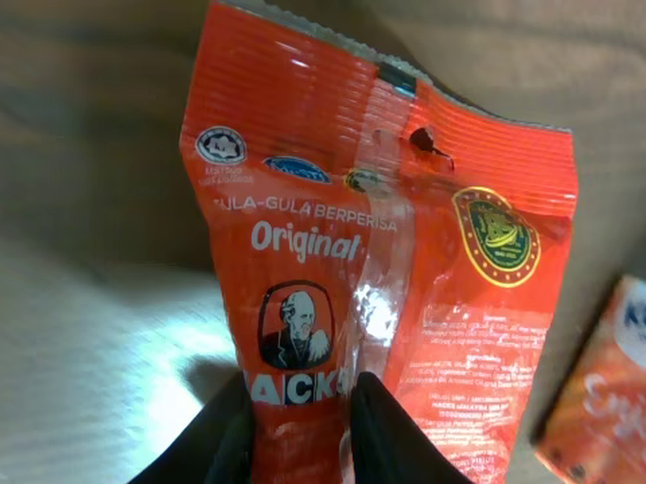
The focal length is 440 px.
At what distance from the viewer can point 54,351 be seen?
112 mm

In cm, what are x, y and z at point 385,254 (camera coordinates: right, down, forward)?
(1.3, 0.3, 9.6)

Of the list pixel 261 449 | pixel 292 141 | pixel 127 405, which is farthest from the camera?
pixel 127 405

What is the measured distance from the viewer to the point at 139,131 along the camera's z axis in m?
0.105

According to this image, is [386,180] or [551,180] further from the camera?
[551,180]

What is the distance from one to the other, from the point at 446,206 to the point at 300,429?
0.062 metres

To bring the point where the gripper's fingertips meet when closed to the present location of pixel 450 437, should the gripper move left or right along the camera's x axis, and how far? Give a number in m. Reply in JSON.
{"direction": "right", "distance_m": 0.040}

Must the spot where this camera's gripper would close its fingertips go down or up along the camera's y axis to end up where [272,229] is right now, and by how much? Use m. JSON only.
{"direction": "up", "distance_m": 0.036}

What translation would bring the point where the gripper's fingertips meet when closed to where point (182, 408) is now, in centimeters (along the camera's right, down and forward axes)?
(-3.5, 1.5, 3.1)

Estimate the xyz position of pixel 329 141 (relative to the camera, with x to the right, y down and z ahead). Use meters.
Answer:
(0.001, -0.024, 0.103)

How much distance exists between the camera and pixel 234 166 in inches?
3.57

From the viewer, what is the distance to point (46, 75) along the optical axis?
9.7 centimetres

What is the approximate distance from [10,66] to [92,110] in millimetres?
19

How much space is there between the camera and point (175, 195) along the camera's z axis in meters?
0.111

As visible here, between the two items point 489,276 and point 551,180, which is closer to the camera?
point 489,276

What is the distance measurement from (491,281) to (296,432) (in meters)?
0.062

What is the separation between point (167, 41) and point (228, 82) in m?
0.021

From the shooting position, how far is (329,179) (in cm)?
9.5

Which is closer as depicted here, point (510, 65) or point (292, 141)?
point (292, 141)

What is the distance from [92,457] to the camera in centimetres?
12.2

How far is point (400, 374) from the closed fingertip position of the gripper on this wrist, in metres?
0.027

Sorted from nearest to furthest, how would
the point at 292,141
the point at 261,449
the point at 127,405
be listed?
the point at 261,449 < the point at 292,141 < the point at 127,405

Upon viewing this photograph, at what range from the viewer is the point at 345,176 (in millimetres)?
100

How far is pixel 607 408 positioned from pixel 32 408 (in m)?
0.176

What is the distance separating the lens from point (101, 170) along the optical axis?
0.344 feet

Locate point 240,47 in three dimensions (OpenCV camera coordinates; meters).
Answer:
(-0.019, -0.044, 0.097)
